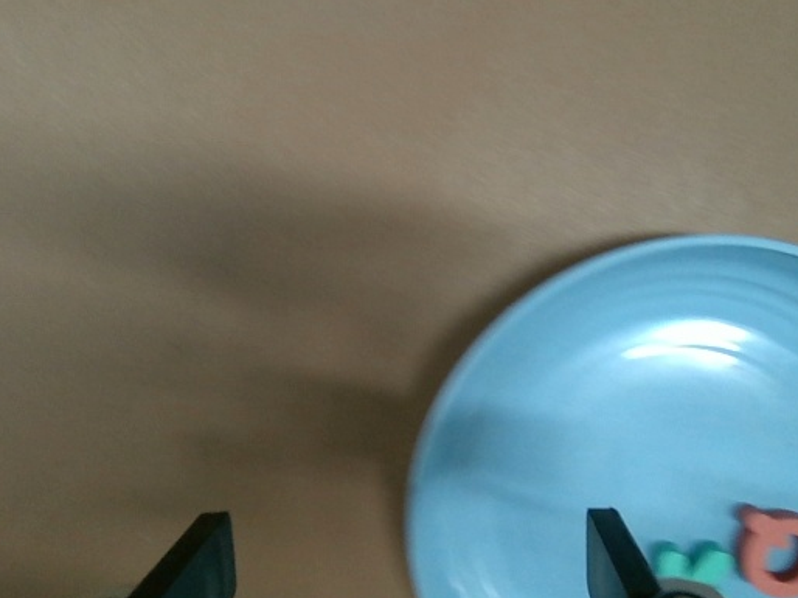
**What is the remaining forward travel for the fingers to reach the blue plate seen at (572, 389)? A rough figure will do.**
2 in

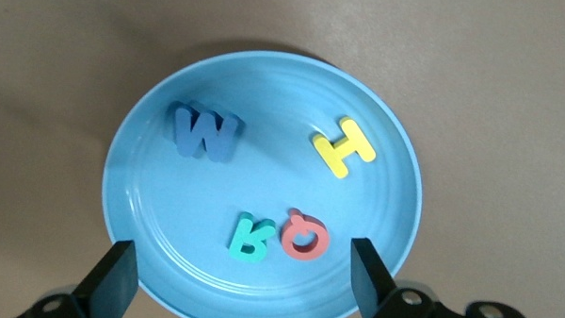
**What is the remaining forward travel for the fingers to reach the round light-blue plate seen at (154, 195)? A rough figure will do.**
3 in

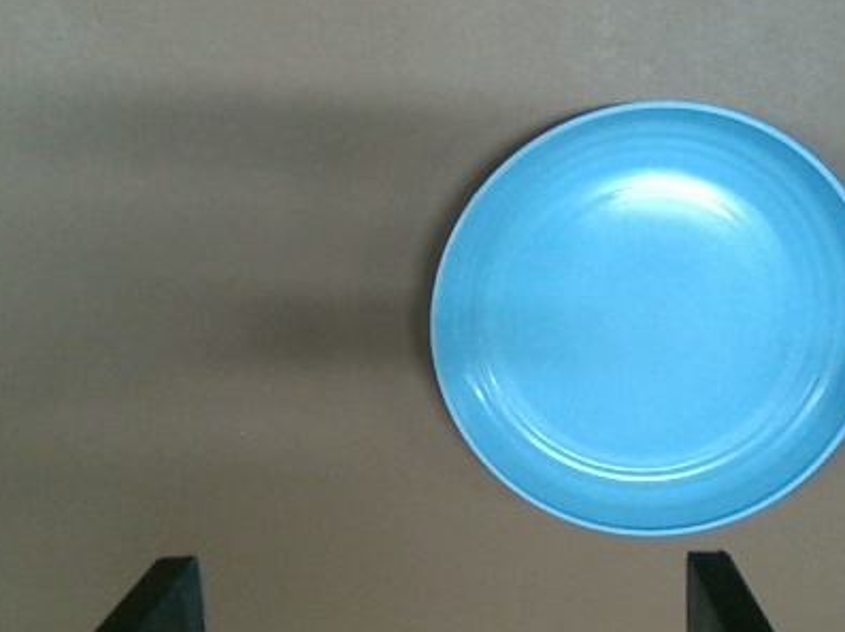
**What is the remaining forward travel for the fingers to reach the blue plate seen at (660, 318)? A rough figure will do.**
8 in

